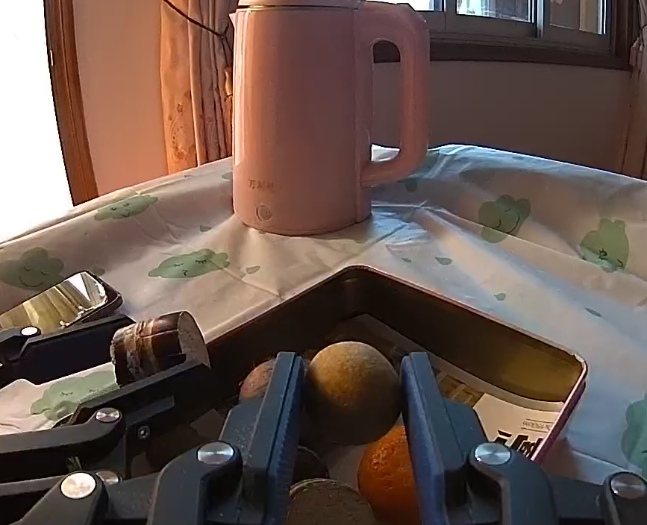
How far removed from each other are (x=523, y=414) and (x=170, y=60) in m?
0.96

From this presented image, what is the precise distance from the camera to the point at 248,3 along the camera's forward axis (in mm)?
347

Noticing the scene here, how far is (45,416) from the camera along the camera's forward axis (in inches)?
8.68

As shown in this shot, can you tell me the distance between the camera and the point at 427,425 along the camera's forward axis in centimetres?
8.8

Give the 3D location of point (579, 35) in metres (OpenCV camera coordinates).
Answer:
(1.123, -1.002, 1.615)

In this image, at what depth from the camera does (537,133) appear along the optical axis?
1607mm

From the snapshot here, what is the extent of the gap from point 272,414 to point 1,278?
355mm

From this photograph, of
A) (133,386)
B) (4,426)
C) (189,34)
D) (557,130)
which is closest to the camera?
(133,386)

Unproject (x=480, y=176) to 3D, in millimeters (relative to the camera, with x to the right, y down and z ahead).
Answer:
(149, -81, 411)

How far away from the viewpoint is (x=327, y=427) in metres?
0.11

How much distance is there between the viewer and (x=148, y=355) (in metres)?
0.16

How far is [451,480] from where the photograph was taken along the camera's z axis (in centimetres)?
7.2

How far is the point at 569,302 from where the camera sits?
0.932 ft

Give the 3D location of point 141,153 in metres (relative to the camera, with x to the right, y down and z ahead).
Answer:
(-0.433, -0.255, 1.004)

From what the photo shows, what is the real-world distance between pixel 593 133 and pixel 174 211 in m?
1.99

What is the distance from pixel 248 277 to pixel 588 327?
249 millimetres

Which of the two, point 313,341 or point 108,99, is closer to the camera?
point 313,341

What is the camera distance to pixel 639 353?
9.22 inches

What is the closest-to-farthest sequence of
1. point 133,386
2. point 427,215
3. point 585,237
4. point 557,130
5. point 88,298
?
1. point 133,386
2. point 88,298
3. point 585,237
4. point 427,215
5. point 557,130

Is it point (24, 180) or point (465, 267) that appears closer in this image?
point (465, 267)

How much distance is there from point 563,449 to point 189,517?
197mm

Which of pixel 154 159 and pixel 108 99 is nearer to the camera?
pixel 108 99

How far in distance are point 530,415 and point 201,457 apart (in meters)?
0.19
